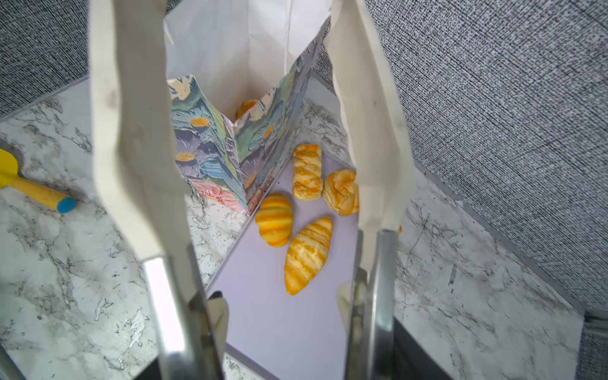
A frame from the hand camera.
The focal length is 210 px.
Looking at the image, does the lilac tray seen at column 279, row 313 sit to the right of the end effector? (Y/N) N
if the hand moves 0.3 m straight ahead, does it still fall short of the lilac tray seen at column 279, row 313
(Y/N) N
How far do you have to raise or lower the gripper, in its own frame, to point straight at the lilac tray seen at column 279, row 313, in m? Approximately 0.257 m down.
